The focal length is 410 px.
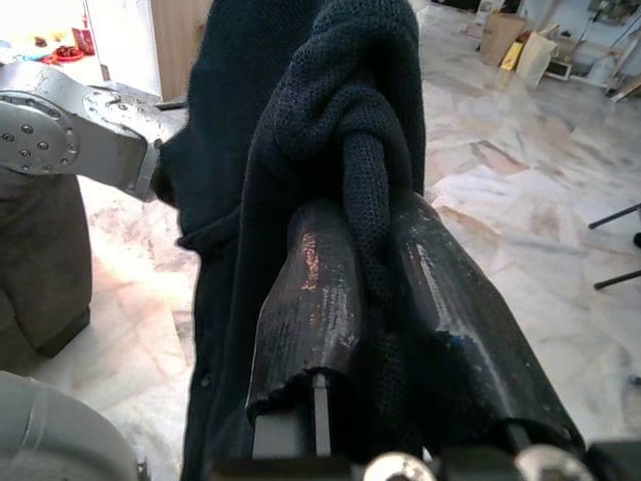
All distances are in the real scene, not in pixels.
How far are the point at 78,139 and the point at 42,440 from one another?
0.269 metres

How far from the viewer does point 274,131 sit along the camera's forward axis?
0.078m

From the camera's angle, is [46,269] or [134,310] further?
[134,310]

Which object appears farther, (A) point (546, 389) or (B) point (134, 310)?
(B) point (134, 310)

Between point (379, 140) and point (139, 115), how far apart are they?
0.726 ft

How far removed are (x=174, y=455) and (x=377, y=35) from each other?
0.913 metres

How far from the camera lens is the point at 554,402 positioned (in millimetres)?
70

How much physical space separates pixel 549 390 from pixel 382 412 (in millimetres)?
32

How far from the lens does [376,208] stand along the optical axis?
0.233ft

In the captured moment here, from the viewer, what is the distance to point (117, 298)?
1.055m

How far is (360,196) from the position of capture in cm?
7.2

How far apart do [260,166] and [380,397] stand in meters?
0.049

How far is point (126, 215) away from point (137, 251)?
16.3 cm

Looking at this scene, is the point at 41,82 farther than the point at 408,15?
Yes

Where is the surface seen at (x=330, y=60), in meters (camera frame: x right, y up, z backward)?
(0.002, 0.033, -0.075)

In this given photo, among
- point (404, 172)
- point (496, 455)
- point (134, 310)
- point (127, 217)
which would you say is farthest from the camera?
point (127, 217)

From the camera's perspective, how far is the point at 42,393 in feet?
1.168

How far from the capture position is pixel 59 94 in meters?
0.230

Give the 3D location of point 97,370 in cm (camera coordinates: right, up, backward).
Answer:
(-49.7, -29.9, -91.6)

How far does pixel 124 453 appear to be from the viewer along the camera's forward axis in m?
0.450

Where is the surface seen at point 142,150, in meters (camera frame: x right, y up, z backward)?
(-0.107, 0.053, -0.249)

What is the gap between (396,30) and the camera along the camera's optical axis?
77 mm

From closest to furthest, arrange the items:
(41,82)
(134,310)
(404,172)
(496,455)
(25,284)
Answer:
(496,455), (404,172), (41,82), (25,284), (134,310)
